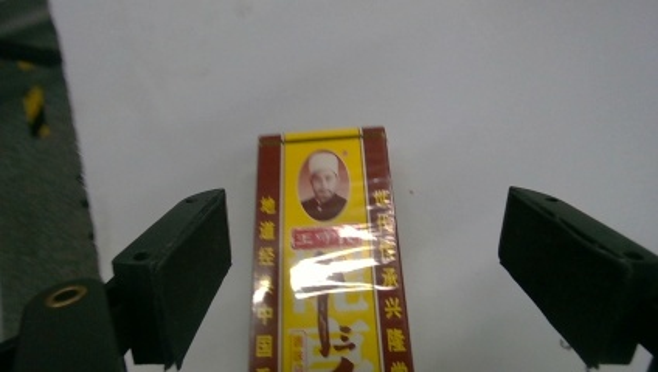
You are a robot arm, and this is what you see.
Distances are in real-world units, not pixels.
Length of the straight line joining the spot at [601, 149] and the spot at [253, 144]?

Roughly 7.0 in in a straight line.

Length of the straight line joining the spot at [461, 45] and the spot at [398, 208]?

Roughly 4.4 in in a straight line.

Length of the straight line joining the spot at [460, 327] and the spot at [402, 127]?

Roughly 4.0 in in a straight line.

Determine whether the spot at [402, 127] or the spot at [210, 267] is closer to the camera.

The spot at [210, 267], I think.

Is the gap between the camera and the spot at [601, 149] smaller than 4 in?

No

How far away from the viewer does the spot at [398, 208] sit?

The spot at [398, 208] sits about 6.5 in away.

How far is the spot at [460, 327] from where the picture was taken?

Looks like 5.6 in.

